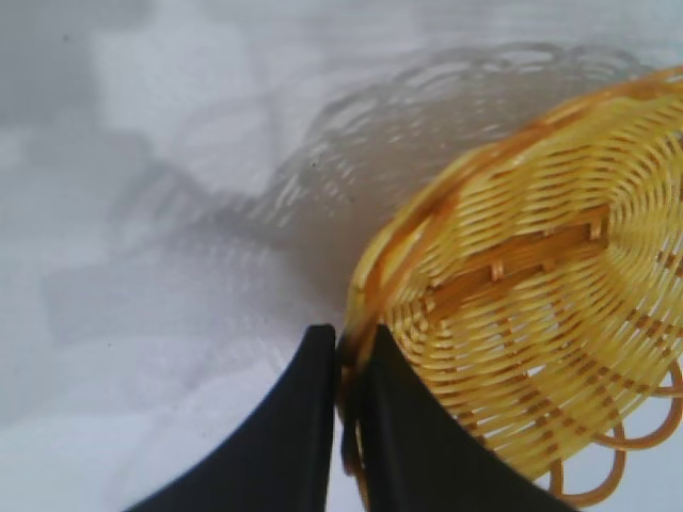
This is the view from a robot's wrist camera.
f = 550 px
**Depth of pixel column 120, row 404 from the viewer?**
16.6 cm

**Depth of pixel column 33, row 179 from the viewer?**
13.8 cm

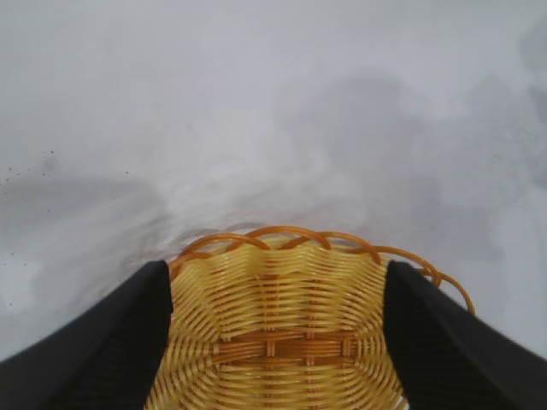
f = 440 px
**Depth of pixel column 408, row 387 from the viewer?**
10.8 cm

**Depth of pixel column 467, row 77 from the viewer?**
26.8 cm

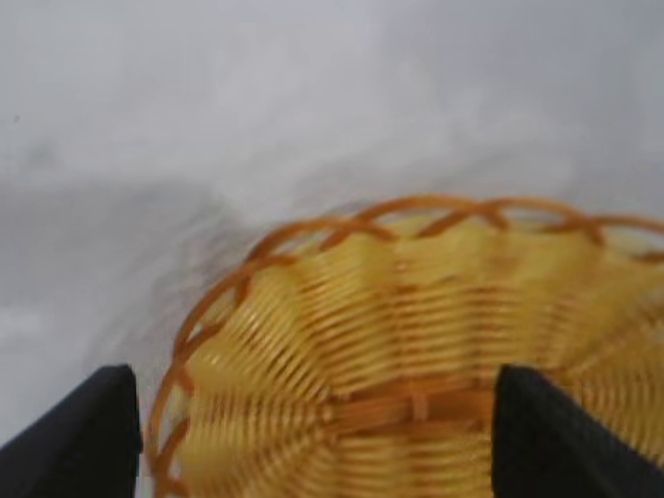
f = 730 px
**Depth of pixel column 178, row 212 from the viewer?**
21.7 cm

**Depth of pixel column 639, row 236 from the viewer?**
21.4 cm

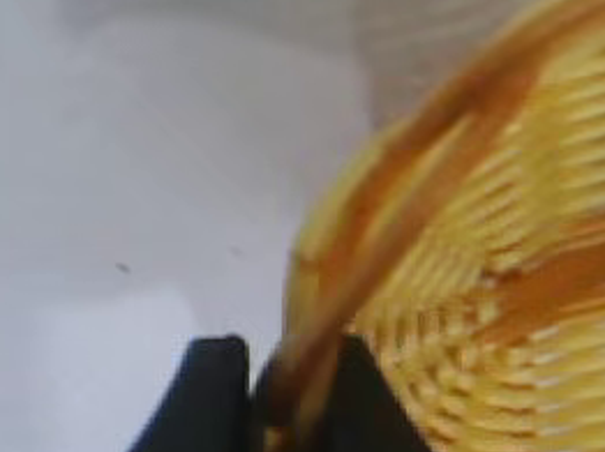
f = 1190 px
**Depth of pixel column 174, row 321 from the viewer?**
21.5 cm

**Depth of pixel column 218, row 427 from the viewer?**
10.0 cm

